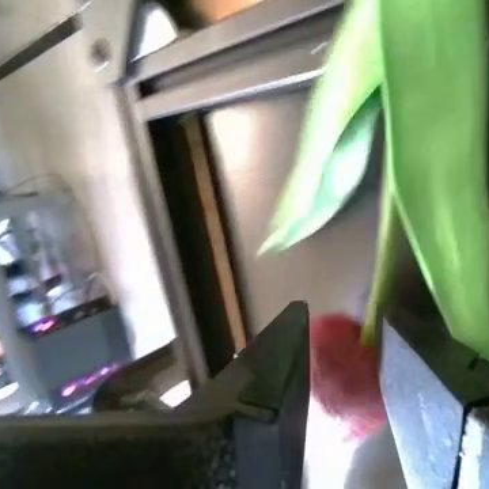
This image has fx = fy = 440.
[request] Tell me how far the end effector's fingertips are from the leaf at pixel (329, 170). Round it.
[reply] ~0.04 m
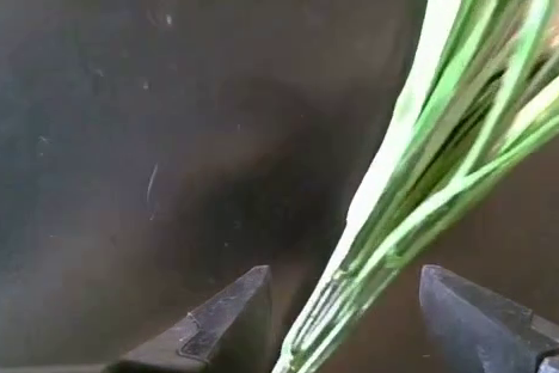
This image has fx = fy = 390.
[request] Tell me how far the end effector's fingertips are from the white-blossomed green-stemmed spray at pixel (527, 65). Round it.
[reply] ~0.08 m
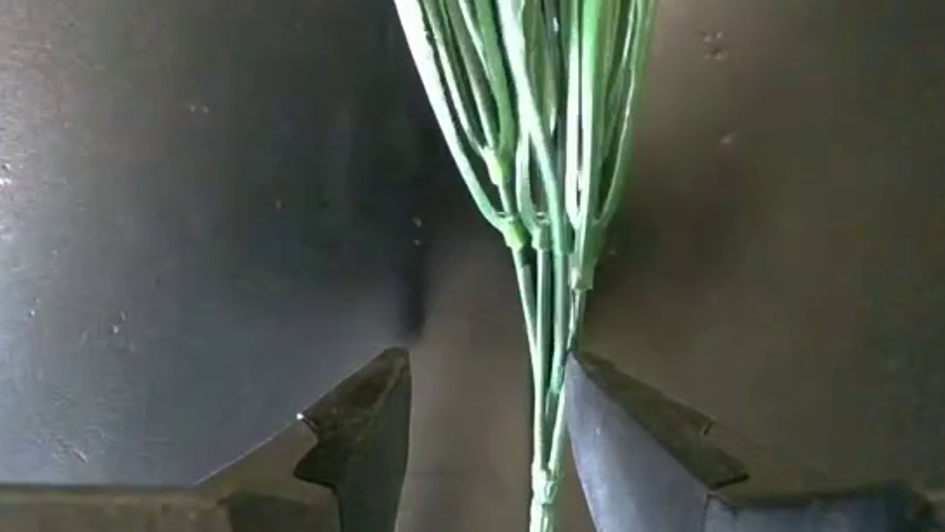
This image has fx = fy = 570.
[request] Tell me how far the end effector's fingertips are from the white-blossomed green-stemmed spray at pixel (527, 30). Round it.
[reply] ~0.06 m
